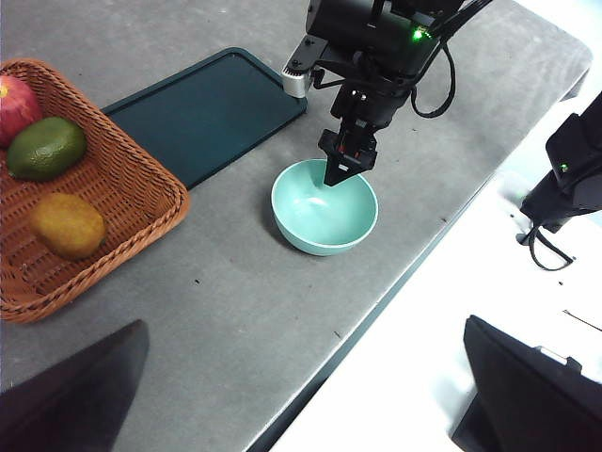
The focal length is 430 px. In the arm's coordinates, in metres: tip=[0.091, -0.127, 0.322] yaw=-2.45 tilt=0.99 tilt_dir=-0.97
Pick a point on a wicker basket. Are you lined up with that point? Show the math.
Wicker basket: pixel (142, 198)
Spot straight below the gripper: below the picture
Gap right in the picture: about -0.148 m
Gap up in the picture: about 0.247 m
Picture right, in the arm's axes = (cos(yaw), sin(yaw)) = (cos(-2.45), sin(-2.45)) = (-0.770, -0.638)
Picture up, in the arm's axes = (-sin(yaw), cos(yaw)) = (0.638, -0.770)
Move = gap right * picture right + gap up * picture up = -0.148 * (-0.770, -0.638) + 0.247 * (0.638, -0.770) = (0.272, -0.096) m
Target = tip + move = (0.091, -0.127) + (0.272, -0.096) = (0.363, -0.223) m
Distance to move = sqrt(0.272^2 + (-0.096)^2) = 0.288 m
Lined up (within 0.02 m)? 0.288 >= 0.02, so no
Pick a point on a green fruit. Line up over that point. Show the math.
Green fruit: pixel (46, 147)
Spot straight below the gripper: below the picture
Gap right in the picture: about -0.242 m
Gap up in the picture: about 0.275 m
Picture right, in the arm's axes = (cos(yaw), sin(yaw)) = (cos(-2.45), sin(-2.45)) = (-0.770, -0.638)
Picture up, in the arm's axes = (-sin(yaw), cos(yaw)) = (0.638, -0.770)
Move = gap right * picture right + gap up * picture up = -0.242 * (-0.770, -0.638) + 0.275 * (0.638, -0.770) = (0.362, -0.057) m
Target = tip + move = (0.091, -0.127) + (0.362, -0.057) = (0.453, -0.184) m
Distance to move = sqrt(0.362^2 + (-0.057)^2) = 0.366 m
Lined up already (within 0.02 m)? 0.366 >= 0.02, so no
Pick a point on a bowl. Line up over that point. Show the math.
Bowl: pixel (324, 212)
Spot straight below the gripper: below the picture
Gap right in the picture: about 0.057 m
Gap up in the picture: about 0.268 m
Picture right, in the arm's axes = (cos(yaw), sin(yaw)) = (cos(-2.45), sin(-2.45)) = (-0.770, -0.638)
Picture up, in the arm's axes = (-sin(yaw), cos(yaw)) = (0.638, -0.770)
Move = gap right * picture right + gap up * picture up = 0.057 * (-0.770, -0.638) + 0.268 * (0.638, -0.770) = (0.127, -0.243) m
Target = tip + move = (0.091, -0.127) + (0.127, -0.243) = (0.218, -0.370) m
Distance to move = sqrt(0.127^2 + (-0.243)^2) = 0.274 m
Lined up already (within 0.02 m)? 0.274 >= 0.02, so no
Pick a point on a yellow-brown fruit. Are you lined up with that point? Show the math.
Yellow-brown fruit: pixel (66, 225)
Spot straight below the gripper: below the picture
Gap right in the picture: about -0.199 m
Gap up in the picture: about 0.187 m
Picture right, in the arm's axes = (cos(yaw), sin(yaw)) = (cos(-2.45), sin(-2.45)) = (-0.770, -0.638)
Picture up, in the arm's axes = (-sin(yaw), cos(yaw)) = (0.638, -0.770)
Move = gap right * picture right + gap up * picture up = -0.199 * (-0.770, -0.638) + 0.187 * (0.638, -0.770) = (0.273, -0.017) m
Target = tip + move = (0.091, -0.127) + (0.273, -0.017) = (0.364, -0.144) m
Distance to move = sqrt(0.273^2 + (-0.017)^2) = 0.274 m
Lined up (within 0.02 m)? 0.274 >= 0.02, so no
